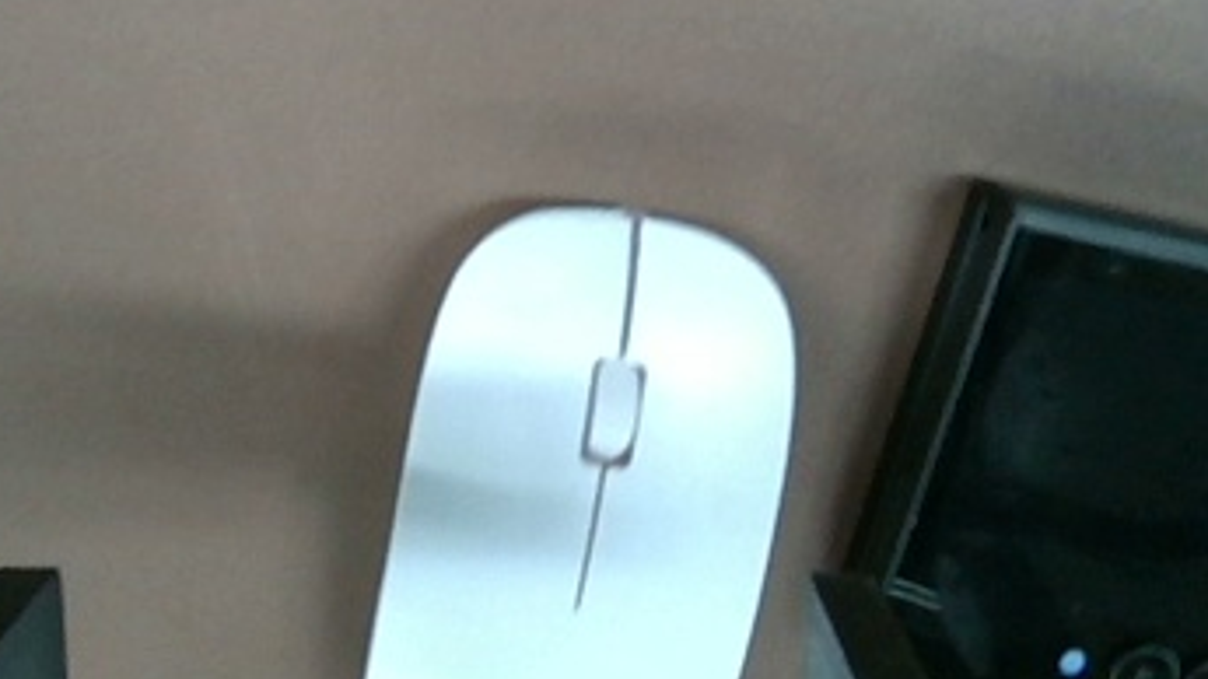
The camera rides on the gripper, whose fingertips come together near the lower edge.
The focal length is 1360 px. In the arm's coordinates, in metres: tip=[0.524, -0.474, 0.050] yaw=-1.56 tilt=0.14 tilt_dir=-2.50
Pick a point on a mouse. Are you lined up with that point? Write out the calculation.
Mouse: pixel (579, 519)
Spot straight below the gripper: (427, 530)
Offset right in the picture ≈ 0.022 m
Offset up in the picture ≈ 0.002 m
Picture right, in the arm's axes = (cos(yaw), sin(yaw)) = (cos(-1.56), sin(-1.56)) = (0.011, -1.000)
Picture up, in the arm's axes = (-sin(yaw), cos(yaw)) = (1.000, 0.011)
Move = offset right × picture right + offset up × picture up = 0.022 × (0.011, -1.000) + 0.002 × (1.000, 0.011) = (0.002, -0.022) m
New position = tip + move = (0.524, -0.474) + (0.002, -0.022) = (0.526, -0.496) m
Distance to move = √(0.002² + (-0.022)²) = 0.022 m
Lined up (within 0.02 m)? 0.022 ≥ 0.02, so no
